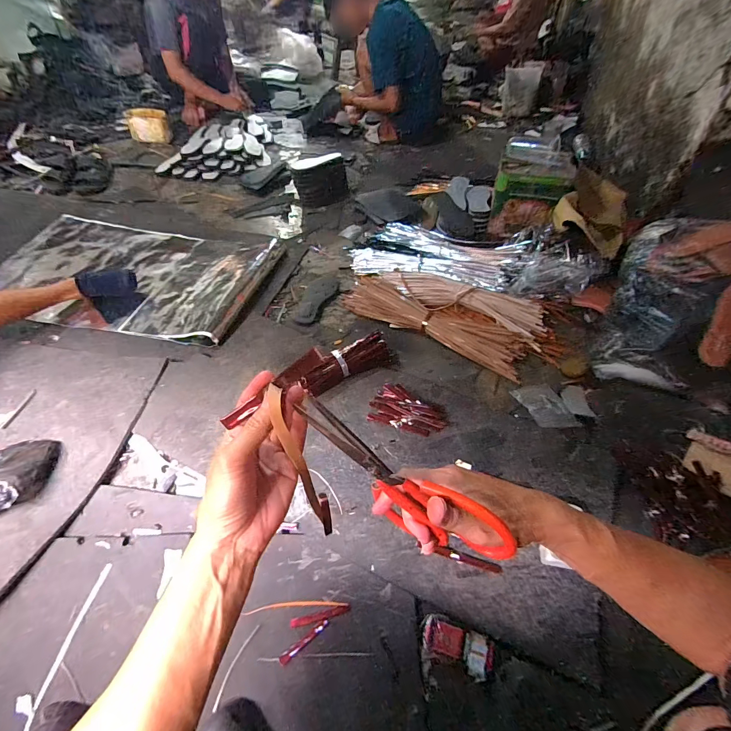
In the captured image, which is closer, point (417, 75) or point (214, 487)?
point (214, 487)

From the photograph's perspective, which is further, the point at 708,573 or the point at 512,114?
the point at 512,114

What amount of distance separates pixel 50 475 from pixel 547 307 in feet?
4.399

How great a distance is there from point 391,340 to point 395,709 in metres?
0.748

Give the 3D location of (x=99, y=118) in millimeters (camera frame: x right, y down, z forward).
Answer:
(-1545, -1438, 2043)

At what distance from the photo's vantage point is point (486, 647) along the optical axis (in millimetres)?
578

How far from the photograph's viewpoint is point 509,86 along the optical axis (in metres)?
1.822

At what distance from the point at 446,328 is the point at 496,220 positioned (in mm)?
546

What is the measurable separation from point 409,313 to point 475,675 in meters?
0.792

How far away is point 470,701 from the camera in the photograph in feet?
1.778

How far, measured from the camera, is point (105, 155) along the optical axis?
178.6 centimetres

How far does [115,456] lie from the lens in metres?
0.809

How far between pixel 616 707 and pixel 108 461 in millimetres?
1035

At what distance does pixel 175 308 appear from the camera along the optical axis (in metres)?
1.098

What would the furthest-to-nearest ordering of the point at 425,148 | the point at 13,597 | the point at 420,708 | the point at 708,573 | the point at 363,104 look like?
the point at 425,148 > the point at 363,104 > the point at 13,597 > the point at 420,708 > the point at 708,573

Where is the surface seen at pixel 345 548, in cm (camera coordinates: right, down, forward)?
(-3.8, 34.5, 66.3)

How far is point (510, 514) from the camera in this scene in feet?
0.980

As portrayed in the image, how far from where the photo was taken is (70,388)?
940 mm

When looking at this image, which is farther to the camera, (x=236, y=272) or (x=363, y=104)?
(x=363, y=104)

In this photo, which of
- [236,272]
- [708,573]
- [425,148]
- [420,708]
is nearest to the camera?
[708,573]

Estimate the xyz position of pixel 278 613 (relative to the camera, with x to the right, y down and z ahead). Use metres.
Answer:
(-0.149, 0.424, 0.600)

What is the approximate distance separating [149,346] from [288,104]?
1.999 metres

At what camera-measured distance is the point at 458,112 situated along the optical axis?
2.047 meters
